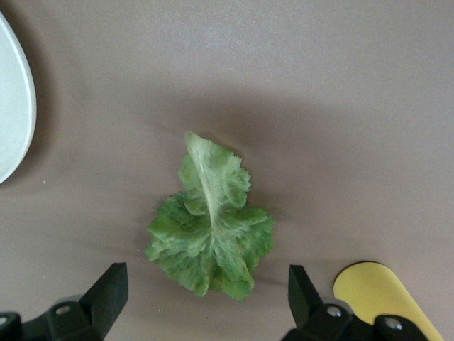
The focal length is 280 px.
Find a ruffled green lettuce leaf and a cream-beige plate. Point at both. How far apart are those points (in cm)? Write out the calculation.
Ruffled green lettuce leaf: pixel (211, 230), depth ≈ 25.0 cm
Cream-beige plate: pixel (10, 106), depth ≈ 22.9 cm
Difference across the image ≈ 19.9 cm
Depth difference = 25.0 - 22.9 = 2.1 cm
Straight-line distance = √(difference across the image² + depth difference²) = √(19.9² + 2.1²) = 20.0 cm
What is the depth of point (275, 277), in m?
0.284
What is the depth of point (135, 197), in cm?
26.1
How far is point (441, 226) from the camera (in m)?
0.252
